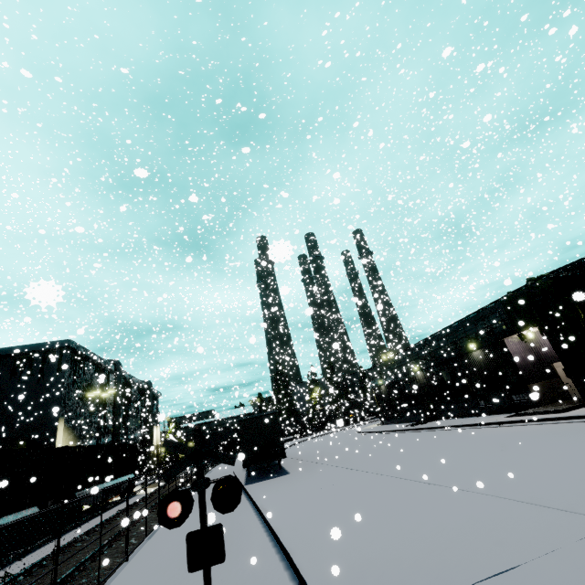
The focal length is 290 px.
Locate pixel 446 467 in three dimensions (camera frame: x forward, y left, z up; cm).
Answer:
(1202, -633, -720)

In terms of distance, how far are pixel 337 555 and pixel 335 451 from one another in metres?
22.8

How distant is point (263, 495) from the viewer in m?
13.2

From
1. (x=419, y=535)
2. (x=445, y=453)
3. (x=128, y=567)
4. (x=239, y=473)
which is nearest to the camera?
(x=419, y=535)

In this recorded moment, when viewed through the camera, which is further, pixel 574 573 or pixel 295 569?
pixel 295 569

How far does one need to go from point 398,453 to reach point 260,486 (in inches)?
332

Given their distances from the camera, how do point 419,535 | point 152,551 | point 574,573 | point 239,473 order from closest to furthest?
point 574,573 < point 419,535 < point 152,551 < point 239,473

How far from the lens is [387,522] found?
705cm

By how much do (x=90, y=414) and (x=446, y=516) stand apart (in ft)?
136

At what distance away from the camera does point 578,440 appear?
457 inches

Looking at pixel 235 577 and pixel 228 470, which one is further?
pixel 228 470

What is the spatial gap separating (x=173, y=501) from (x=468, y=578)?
14.6ft

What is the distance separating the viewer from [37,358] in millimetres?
30750

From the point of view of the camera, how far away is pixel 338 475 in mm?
13883

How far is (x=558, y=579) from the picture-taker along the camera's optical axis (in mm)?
3891

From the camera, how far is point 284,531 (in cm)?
805

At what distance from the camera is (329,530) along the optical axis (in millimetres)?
7363

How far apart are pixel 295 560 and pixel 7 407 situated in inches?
1422

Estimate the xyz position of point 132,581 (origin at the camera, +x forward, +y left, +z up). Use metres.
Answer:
(7.45, 4.06, -7.36)

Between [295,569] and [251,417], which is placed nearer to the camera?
[295,569]

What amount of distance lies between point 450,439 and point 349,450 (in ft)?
29.7

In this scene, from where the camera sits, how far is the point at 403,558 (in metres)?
5.29

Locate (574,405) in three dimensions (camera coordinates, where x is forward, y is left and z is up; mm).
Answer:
(17328, -16705, -6688)
